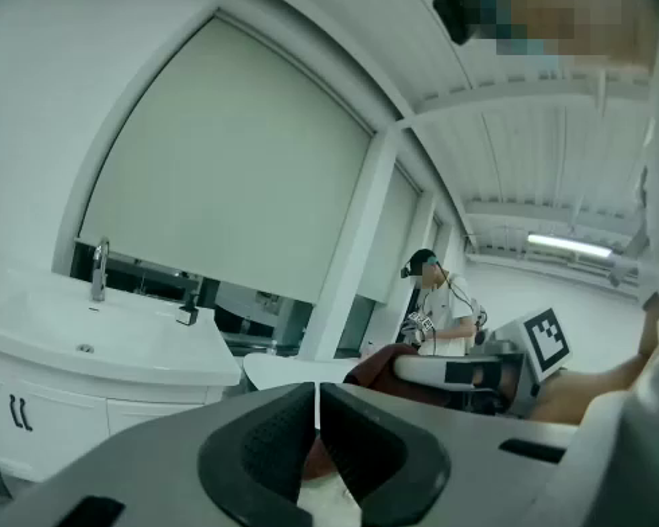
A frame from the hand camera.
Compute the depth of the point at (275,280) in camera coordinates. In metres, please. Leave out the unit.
1.26
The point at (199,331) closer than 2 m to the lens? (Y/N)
Y.
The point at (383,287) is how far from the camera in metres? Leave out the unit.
2.09
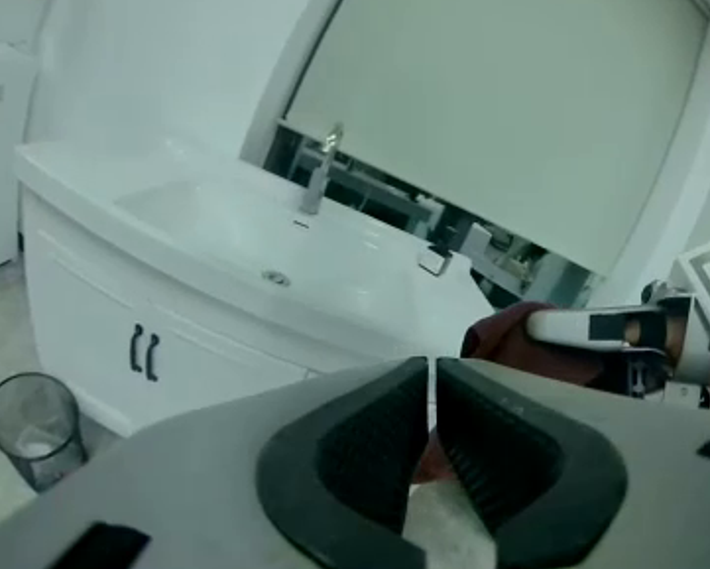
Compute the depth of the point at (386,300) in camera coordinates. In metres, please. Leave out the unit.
0.71
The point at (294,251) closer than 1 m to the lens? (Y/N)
Y.
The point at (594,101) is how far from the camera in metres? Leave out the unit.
0.74
